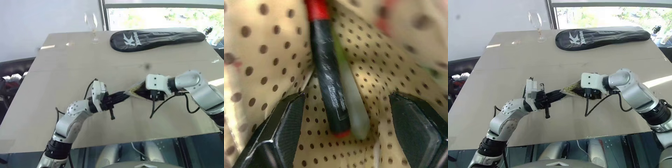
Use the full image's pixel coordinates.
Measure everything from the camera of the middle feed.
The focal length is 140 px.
Which sits closer to the camera, the surface at (255, 67) or the surface at (371, 60), in this frame?
=> The surface at (255, 67)
How far away does the red-and-black marker at (327, 80) sit from the point where this was shot? Write numbers in words.
=> Eleven centimetres
The surface at (415, 133) and the surface at (370, 150): which one is nearer to the camera?
=> The surface at (415, 133)
Out of the surface at (429, 123) and the surface at (360, 46), which one is the farther away?
=> The surface at (360, 46)
